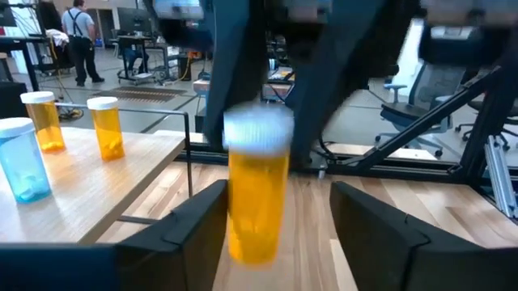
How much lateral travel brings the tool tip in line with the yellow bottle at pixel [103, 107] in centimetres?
16.6cm to the left
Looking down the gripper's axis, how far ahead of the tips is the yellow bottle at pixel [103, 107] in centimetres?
15.8cm
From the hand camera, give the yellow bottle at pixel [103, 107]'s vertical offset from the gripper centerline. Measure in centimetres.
0.5cm up
